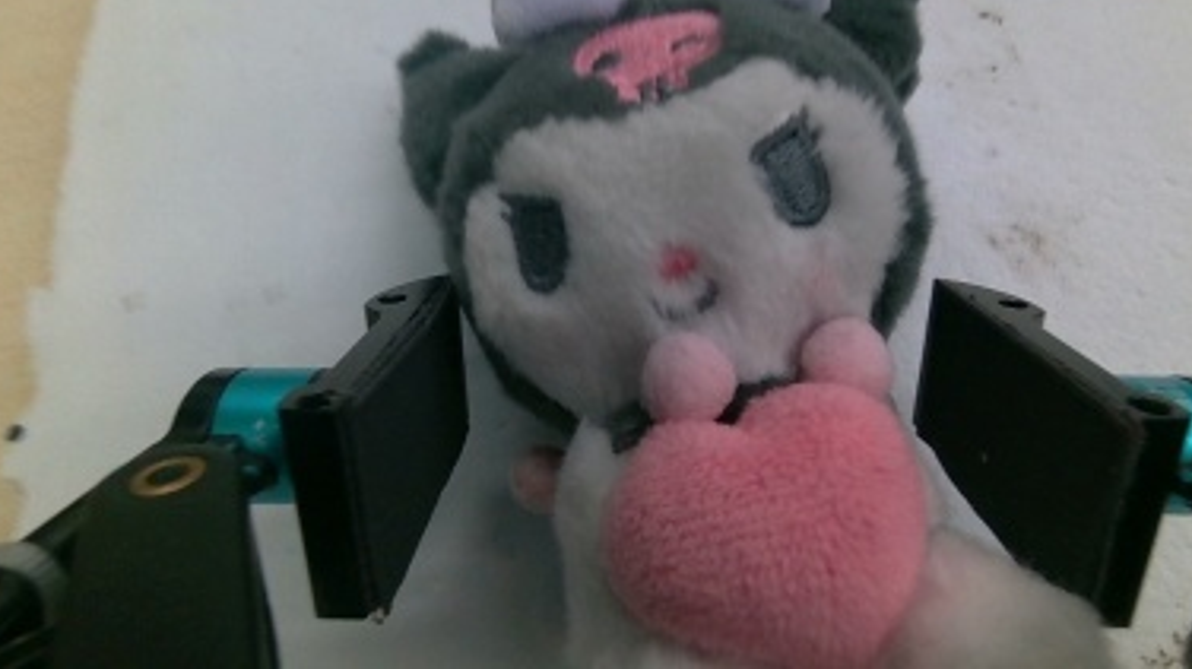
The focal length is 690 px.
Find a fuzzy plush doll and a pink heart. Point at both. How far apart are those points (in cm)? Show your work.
Fuzzy plush doll: at (660, 153), depth ≈ 7.2 cm
Pink heart: at (765, 531), depth ≈ 5.6 cm
Offset in the image plane ≈ 3.5 cm
Depth offset = 7.2 - 5.6 = 1.6 cm
Distance = sqrt(offset in the image plane^2 + depth offset^2) = sqrt(3.5^2 + 1.6^2) = 3.8 cm
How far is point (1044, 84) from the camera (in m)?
0.140
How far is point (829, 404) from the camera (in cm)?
6.4
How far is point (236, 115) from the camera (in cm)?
14.4
